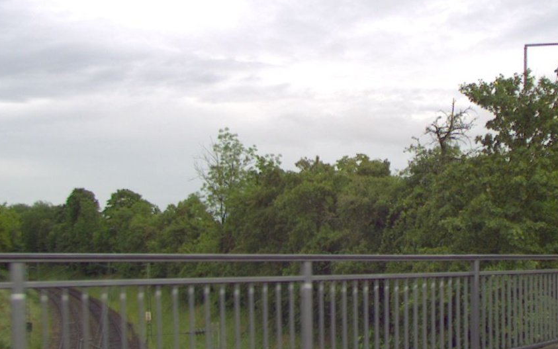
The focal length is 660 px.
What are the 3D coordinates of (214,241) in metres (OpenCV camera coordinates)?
(-4.96, 5.05, 51.39)

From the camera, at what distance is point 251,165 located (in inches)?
2084

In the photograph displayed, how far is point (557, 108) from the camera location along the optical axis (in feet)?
52.5

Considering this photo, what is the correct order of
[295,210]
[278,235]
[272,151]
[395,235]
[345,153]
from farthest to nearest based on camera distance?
[345,153]
[272,151]
[278,235]
[295,210]
[395,235]

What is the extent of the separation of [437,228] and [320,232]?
40.3ft

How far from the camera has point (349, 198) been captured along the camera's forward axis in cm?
2224

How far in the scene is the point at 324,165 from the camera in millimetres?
36448

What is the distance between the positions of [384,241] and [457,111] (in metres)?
5.38

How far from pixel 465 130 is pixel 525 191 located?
18.0 feet

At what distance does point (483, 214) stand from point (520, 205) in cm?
86

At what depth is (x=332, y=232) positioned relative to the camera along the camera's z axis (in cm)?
2793

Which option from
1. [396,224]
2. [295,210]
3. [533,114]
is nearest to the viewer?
[533,114]

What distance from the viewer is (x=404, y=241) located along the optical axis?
21.6 m

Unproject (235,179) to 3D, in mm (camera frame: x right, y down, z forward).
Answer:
(-3429, 424, 53166)

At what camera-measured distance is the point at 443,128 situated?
19954 mm

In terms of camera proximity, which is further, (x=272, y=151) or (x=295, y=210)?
(x=272, y=151)

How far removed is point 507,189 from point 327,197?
45.2 feet

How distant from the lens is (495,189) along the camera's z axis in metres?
15.3

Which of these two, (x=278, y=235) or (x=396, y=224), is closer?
(x=396, y=224)

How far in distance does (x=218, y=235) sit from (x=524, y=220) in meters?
38.5

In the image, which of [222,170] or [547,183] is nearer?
[547,183]

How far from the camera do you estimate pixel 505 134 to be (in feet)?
54.6

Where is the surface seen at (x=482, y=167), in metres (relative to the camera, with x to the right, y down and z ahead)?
(4.93, -0.18, 15.72)
